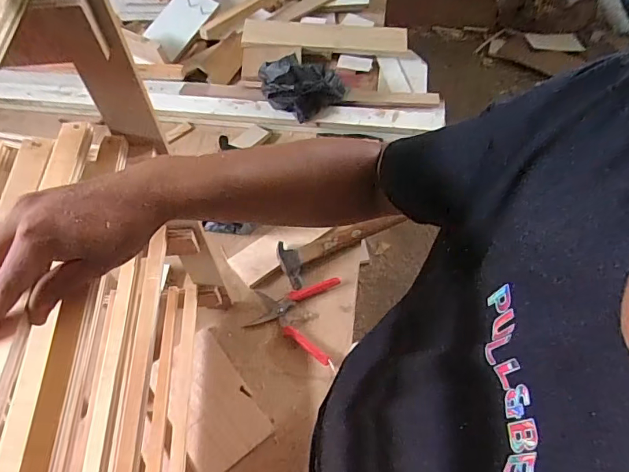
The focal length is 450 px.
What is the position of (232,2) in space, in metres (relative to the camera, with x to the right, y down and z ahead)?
(-0.232, -0.660, 1.279)

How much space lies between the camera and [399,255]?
1.659 metres

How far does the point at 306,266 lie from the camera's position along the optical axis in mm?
832

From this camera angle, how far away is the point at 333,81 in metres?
1.014

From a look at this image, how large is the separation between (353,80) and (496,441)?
3.272 ft

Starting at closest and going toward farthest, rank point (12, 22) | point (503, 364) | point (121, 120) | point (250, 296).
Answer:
point (503, 364) → point (12, 22) → point (121, 120) → point (250, 296)

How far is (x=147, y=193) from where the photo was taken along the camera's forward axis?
0.345 meters

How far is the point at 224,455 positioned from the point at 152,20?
43.14 inches

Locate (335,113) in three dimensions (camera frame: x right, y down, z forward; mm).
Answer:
(47, -276, 1016)

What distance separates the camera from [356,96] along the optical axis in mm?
1052

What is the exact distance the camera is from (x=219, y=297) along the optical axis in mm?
758

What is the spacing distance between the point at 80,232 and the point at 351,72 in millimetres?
965

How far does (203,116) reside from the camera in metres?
1.038

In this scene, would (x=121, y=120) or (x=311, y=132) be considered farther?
(x=311, y=132)

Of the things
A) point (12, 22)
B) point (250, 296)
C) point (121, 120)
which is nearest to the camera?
point (12, 22)

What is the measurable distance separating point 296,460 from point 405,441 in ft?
1.209

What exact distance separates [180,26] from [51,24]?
0.981 metres

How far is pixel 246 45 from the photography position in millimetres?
1144

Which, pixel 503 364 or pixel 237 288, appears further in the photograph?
pixel 237 288

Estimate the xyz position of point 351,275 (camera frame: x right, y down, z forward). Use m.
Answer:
(0.068, 0.072, 0.832)

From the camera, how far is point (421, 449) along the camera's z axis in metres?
0.355

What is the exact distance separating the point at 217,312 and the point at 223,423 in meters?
0.190

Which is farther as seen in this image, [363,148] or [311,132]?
[311,132]
